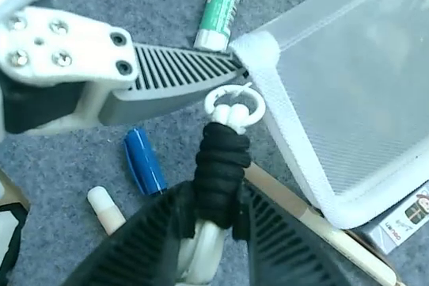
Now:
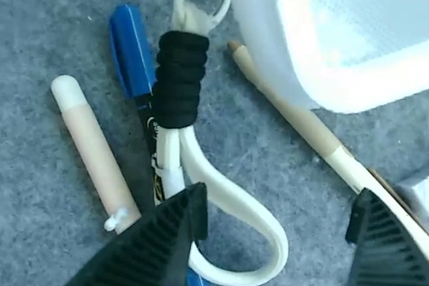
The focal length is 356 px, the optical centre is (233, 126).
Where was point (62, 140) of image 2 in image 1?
[99, 234]
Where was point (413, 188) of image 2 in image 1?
[370, 233]
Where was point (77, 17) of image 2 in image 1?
[100, 141]
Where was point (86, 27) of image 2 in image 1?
[107, 147]
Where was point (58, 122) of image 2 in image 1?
[95, 221]
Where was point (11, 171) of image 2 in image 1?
[65, 263]
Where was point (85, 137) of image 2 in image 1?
hidden
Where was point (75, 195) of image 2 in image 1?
hidden
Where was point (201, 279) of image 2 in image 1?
out of view
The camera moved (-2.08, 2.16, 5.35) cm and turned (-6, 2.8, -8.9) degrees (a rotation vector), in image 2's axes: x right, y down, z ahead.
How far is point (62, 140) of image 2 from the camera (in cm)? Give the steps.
Same point in image 1: (99, 234)
Lens distortion: small
With the camera's turn undone = (99, 234) rotated by (6, -2.8, 8.9) degrees = (70, 173)
Parallax in y = 173 − 140 = 33 px
Pixels from centre = 173 − 126 = 47 px
Depth = (focal length × move down − pixels from centre × move ahead) / parallax = (356 × 2.16 − 47 × 5.35) / 33 = (768.96 − 251.45) / 33 = 517.51 / 33 = 15.7 cm
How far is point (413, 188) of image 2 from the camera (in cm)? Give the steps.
Same point in image 1: (370, 233)
Lens distortion: small
With the camera's turn undone = (370, 233) rotated by (6, -2.8, 8.9) degrees = (332, 210)
Parallax in x = 332 − 413 = -81 px
Pixels from centre = 332 − 233 = 99 px
Depth = (focal length × move right − pixels from centre × move ahead) / parallax = (356 × (-2.08) − 99 × 5.35) / (-81) = (-740.48 − 529.65) / (-81) = -1270.13 / (-81) = 15.7 cm
